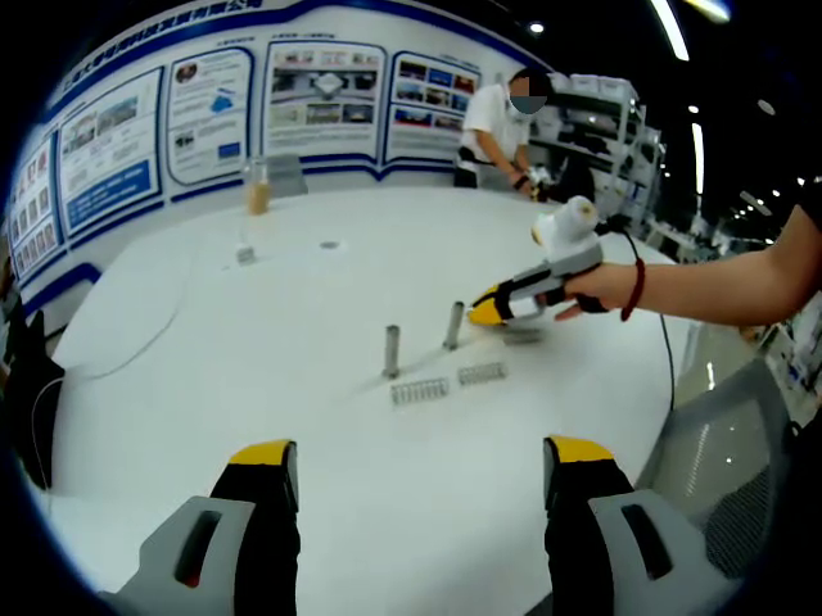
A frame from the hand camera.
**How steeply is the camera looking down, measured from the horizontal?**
Roughly 35 degrees

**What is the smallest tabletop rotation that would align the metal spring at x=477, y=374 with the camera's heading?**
Roughly 71 degrees

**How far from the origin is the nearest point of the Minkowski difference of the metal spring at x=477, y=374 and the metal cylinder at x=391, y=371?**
Roughly 62 mm

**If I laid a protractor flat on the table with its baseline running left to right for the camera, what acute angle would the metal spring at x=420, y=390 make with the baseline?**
Roughly 14 degrees

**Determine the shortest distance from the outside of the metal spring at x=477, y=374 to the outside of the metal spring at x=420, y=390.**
Roughly 14 mm

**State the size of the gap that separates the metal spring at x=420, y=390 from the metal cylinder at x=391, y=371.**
Roughly 10 mm

